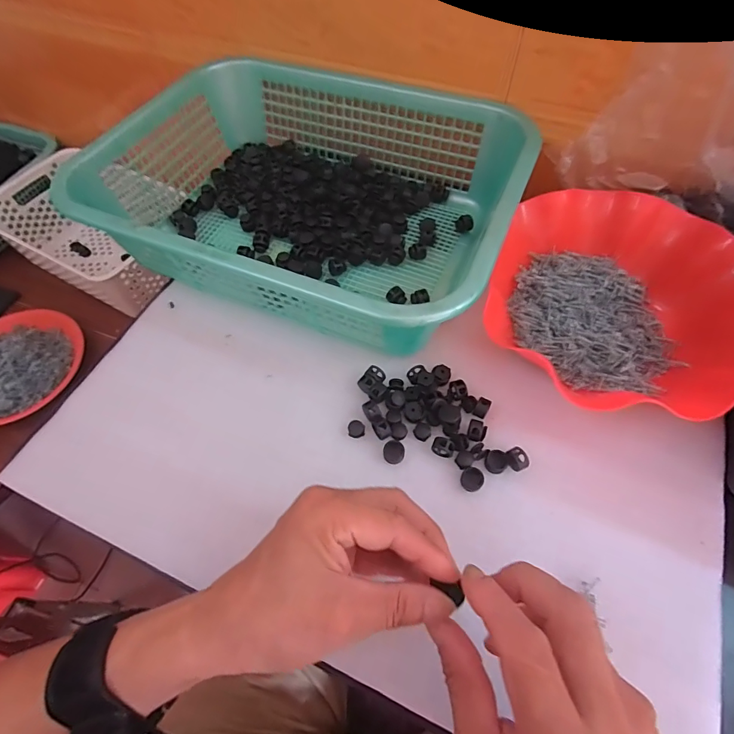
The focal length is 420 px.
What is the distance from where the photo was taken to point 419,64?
0.446m

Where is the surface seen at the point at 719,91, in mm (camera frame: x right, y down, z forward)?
(260, -204, 313)

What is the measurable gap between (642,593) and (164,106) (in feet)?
2.001

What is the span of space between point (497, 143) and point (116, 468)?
1.544 feet

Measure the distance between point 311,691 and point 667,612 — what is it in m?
0.323

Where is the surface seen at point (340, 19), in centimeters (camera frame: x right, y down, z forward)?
(-2.8, -36.2, 44.2)

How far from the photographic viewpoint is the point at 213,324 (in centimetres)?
40.6

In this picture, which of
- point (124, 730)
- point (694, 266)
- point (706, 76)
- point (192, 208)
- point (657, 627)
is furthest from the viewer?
point (192, 208)

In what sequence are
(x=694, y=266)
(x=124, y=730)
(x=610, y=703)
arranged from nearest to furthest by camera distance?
(x=610, y=703) < (x=124, y=730) < (x=694, y=266)

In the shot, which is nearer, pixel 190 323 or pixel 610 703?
pixel 610 703

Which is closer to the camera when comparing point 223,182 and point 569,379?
point 569,379

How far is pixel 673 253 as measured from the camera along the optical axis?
388mm

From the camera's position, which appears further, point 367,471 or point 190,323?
point 190,323

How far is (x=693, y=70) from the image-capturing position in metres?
0.318

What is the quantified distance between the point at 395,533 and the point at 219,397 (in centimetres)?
21.5

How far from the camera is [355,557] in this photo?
25.6 centimetres

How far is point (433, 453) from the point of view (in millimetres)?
336

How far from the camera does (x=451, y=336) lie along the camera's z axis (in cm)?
38.6

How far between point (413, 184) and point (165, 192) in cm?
28.1

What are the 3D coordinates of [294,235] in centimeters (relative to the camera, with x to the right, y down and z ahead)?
(-7.6, -13.8, 44.5)

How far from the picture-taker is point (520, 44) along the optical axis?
386mm

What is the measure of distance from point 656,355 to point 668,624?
0.204 metres

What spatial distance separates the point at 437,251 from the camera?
449 millimetres
